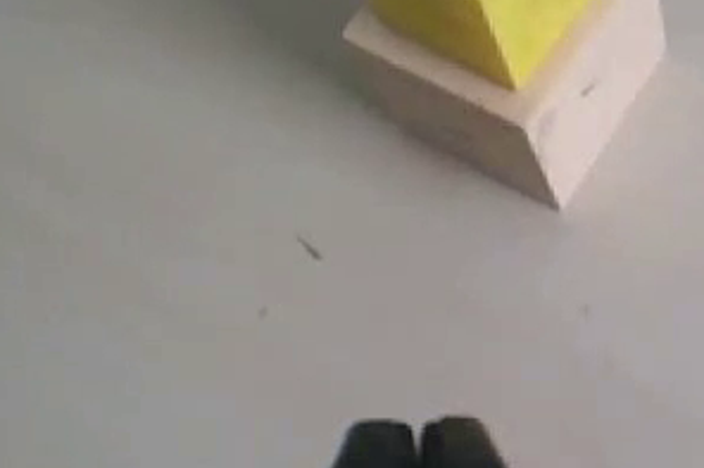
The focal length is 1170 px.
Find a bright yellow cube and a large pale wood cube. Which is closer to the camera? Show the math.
Bright yellow cube: at (498, 20), depth ≈ 35.4 cm
Large pale wood cube: at (541, 134), depth ≈ 40.2 cm
Compare the depths: 35.4 < 40.2
Closer to the camera: bright yellow cube
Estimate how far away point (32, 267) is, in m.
0.521
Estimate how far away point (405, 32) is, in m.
0.409
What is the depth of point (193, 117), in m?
0.527
